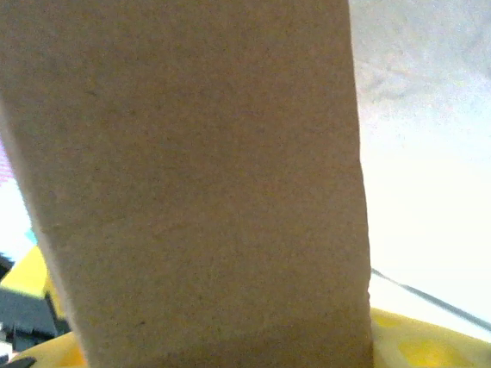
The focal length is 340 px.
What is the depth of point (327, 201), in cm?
6.5
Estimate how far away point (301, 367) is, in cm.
6.9
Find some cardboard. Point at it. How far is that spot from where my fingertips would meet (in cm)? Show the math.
Where the fingertips would meet: at (261, 319), depth ≈ 9.3 cm
Cardboard: at (177, 121), depth ≈ 5.7 cm
Forward = object depth - fingertip depth = 5.7 - 9.3 = -3.6 cm
Right of the fingertips ≈ -1.5 cm
Down from the fingertips ≈ -4.7 cm
Distance = √(forward² + right² + down²) = √((-3.6)² + (-1.5)² + (-4.7)²) = 6.1 cm
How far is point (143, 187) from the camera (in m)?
0.057
